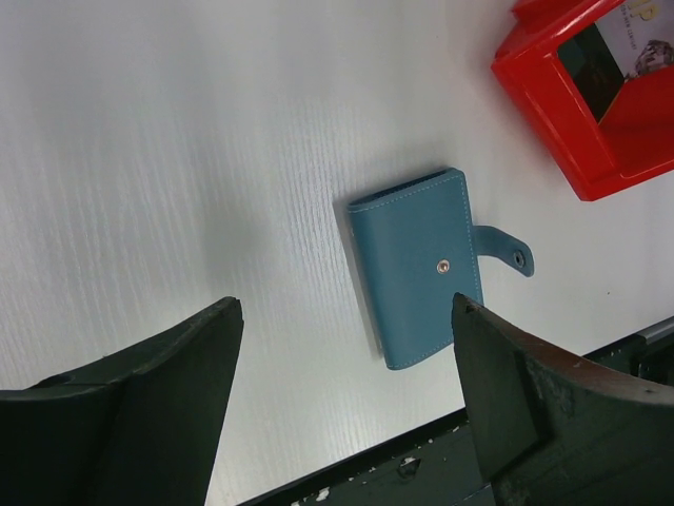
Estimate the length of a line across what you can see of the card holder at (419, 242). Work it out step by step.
Actual span: about 8.8 cm
Edge pixels: (366, 289), (511, 236)
Span in the image = sqrt((511 - 366)^2 + (289 - 236)^2) = 154 px
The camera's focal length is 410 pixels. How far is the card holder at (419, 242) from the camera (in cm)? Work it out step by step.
Distance = focal length * actual span / span in the image = 410 * 8.8 / 154 = 23.4 cm
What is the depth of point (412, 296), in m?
0.239
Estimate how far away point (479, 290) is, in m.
0.261
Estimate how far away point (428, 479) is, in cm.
29.7
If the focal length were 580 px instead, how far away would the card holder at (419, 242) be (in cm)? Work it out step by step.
Distance = focal length * actual span / span in the image = 580 * 8.8 / 154 = 33.1 cm
